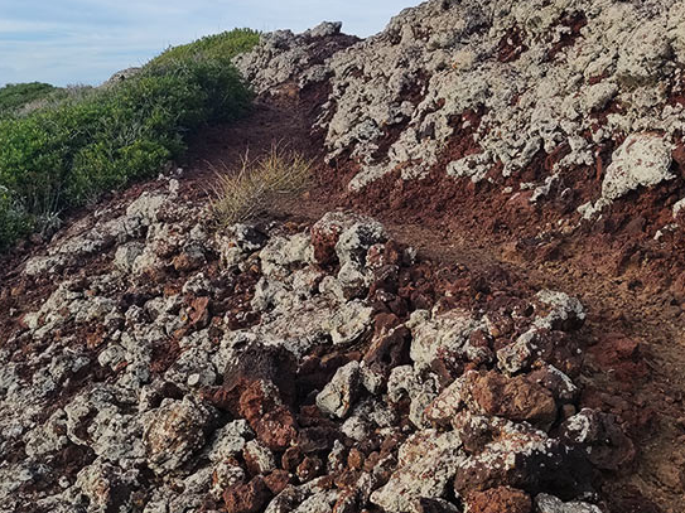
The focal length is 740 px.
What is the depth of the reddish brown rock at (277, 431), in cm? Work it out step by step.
Edge pixels: (256, 437), (294, 417)
Physical size ≈ 21.3 cm
Size in pixels = √((294 − 256)² + (437 − 417)²) = 43 px
Depth = focal length × physical size ÷ size in pixels = 740 × 21.3 ÷ 43 = 366.6 cm
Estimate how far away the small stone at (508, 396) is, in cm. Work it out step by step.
Edge pixels: (470, 388), (558, 410)
Physical size ≈ 40.3 cm
Size in pixels = √((558 − 470)² + (410 − 388)²) = 91 px
Depth = focal length × physical size ÷ size in pixels = 740 × 40.3 ÷ 91 = 327.7 cm
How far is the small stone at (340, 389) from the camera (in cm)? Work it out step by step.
Edge pixels: (359, 363), (320, 411)
Physical size ≈ 32.4 cm
Size in pixels = √((359 − 320)² + (411 − 363)²) = 62 px
Depth = focal length × physical size ÷ size in pixels = 740 × 32.4 ÷ 62 = 386.7 cm
